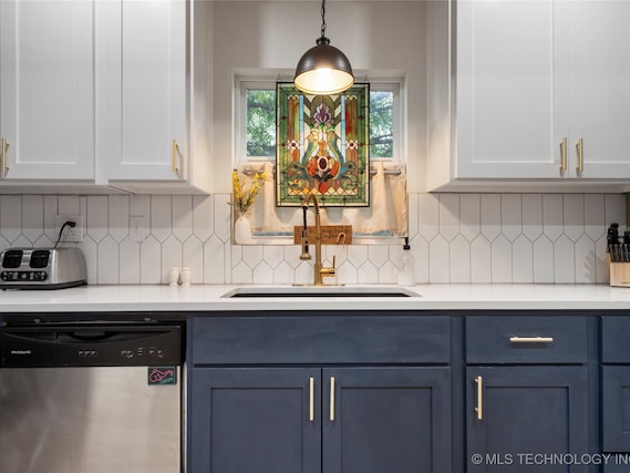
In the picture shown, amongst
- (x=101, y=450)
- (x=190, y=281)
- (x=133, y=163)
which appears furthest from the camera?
(x=190, y=281)

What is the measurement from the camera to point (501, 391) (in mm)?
1458

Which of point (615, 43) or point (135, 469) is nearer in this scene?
point (135, 469)

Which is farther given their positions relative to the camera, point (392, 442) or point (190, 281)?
point (190, 281)

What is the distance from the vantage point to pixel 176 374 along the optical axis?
57.1 inches

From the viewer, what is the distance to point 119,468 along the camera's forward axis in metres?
1.44

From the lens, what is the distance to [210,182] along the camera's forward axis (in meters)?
2.10

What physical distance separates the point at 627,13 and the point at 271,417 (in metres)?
2.11

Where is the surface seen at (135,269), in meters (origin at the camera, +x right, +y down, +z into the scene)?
(-0.87, 0.16, 2.08)

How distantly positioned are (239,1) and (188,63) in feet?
2.01

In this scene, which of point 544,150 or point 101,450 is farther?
point 544,150

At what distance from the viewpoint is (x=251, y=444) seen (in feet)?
4.76

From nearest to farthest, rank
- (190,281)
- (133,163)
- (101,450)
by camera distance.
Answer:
(101,450)
(133,163)
(190,281)

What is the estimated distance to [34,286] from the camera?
1.80 meters

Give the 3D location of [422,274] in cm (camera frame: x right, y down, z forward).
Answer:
(54, 19, 211)

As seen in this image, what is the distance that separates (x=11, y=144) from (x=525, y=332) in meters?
2.08

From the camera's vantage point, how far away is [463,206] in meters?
2.12

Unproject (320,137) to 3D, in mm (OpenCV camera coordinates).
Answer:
(29, -506, 2185)

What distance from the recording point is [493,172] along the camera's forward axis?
1.75 m

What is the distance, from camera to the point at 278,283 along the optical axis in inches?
82.8

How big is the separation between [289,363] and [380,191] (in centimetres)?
107

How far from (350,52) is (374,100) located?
264 mm

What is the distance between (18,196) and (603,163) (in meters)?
2.66
